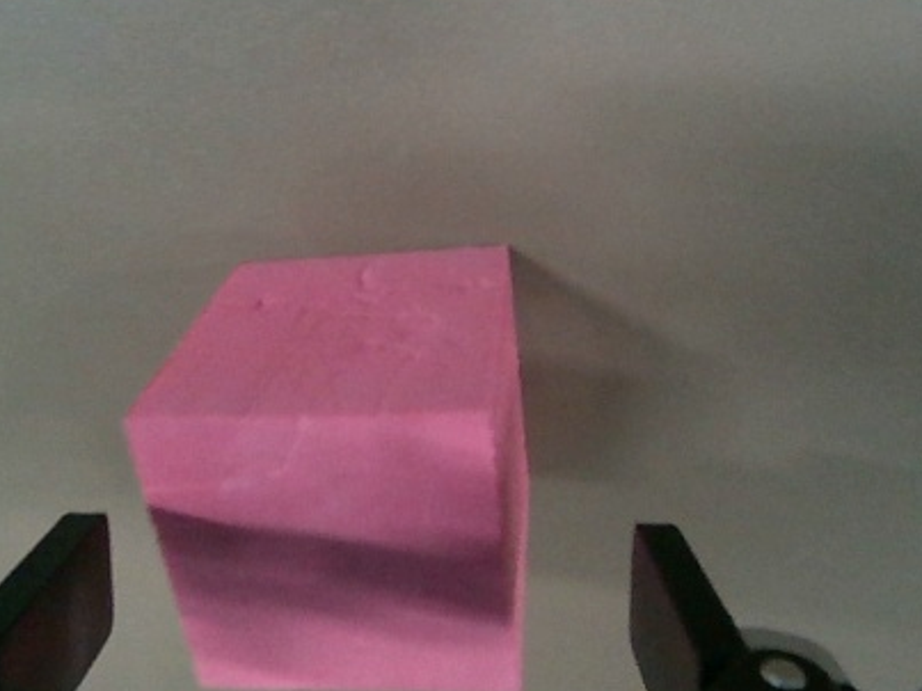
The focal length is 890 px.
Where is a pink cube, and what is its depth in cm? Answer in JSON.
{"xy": [342, 463], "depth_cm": 13.1}
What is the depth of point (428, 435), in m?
0.13
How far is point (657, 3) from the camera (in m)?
0.16
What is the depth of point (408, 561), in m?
0.14
